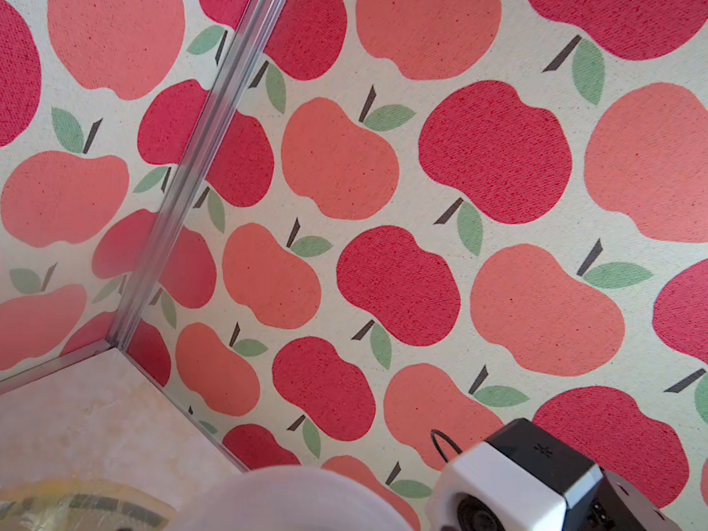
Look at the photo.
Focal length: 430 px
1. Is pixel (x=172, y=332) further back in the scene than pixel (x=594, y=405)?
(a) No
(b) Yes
b
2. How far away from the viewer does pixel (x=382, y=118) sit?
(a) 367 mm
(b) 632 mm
b
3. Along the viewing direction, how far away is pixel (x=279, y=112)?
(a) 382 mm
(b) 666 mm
b
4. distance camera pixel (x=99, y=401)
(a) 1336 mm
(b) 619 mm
b
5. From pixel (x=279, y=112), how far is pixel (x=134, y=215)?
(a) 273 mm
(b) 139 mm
a
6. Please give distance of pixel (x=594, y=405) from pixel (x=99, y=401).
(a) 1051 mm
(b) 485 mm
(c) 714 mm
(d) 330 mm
c
